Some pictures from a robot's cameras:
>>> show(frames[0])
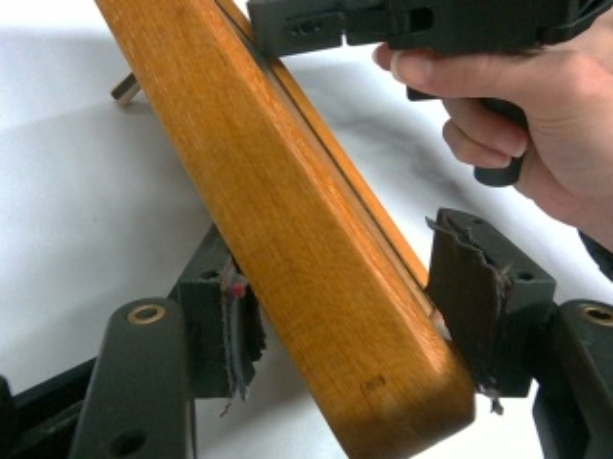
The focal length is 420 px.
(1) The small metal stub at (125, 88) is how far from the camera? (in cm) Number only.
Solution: 17.2
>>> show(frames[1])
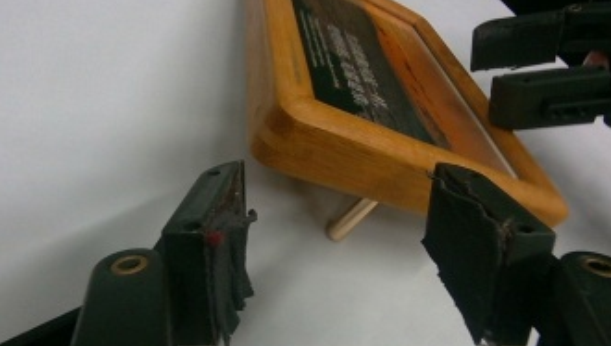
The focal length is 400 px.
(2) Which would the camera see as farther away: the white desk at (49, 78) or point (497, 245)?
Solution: white desk at (49, 78)
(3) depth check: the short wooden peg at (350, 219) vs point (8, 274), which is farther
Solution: short wooden peg at (350, 219)
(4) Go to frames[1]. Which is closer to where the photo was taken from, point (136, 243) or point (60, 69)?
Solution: point (136, 243)
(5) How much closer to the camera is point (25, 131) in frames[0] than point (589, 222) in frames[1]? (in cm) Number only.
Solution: 10.7
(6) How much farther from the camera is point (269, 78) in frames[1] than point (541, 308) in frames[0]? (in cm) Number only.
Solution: 3.1
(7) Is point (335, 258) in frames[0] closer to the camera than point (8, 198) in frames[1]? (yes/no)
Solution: Yes.
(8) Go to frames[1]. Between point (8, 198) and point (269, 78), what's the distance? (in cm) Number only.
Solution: 9.0
